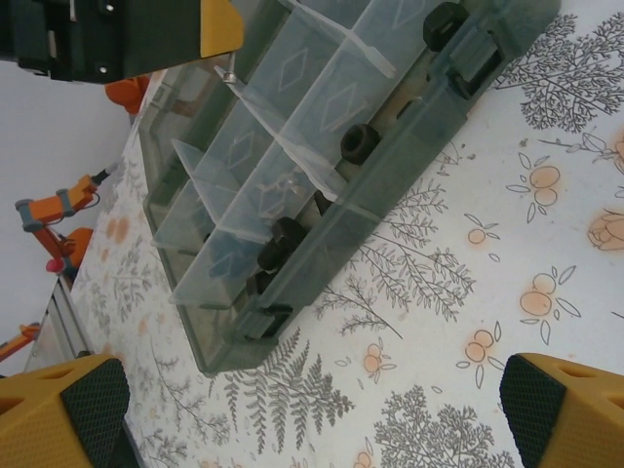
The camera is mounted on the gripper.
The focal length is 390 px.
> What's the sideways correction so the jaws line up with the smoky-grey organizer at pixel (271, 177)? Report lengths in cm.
The lateral shift required before the jaws line up with the smoky-grey organizer at pixel (271, 177) is 2.8 centimeters to the left.
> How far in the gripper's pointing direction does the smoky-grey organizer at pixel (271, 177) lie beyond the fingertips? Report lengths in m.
Along where the gripper points, the separation between its tips and the smoky-grey organizer at pixel (271, 177) is 0.175 meters.
